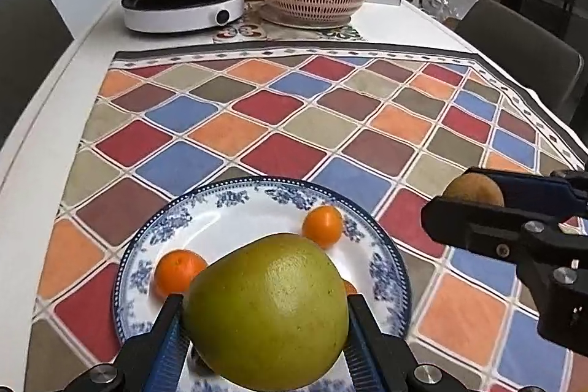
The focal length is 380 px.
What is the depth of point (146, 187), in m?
0.348
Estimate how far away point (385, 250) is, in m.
0.285
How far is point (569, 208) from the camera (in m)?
0.112
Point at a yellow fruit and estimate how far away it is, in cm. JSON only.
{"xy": [471, 187], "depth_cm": 12.8}
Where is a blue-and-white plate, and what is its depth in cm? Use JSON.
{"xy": [226, 215], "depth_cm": 31.8}
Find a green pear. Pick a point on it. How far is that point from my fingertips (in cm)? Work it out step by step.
Where the fingertips would meet: at (263, 305), depth ≈ 13.1 cm
Green pear: at (267, 311), depth ≈ 8.7 cm
Ahead = object depth - fingertip depth = 8.7 - 13.1 = -4.4 cm
Right of the fingertips ≈ 0.1 cm
Down from the fingertips ≈ -1.0 cm
Total distance = √(ahead² + right² + down²) = √((-4.4)² + 0.1² + (-1.0)²) = 4.5 cm
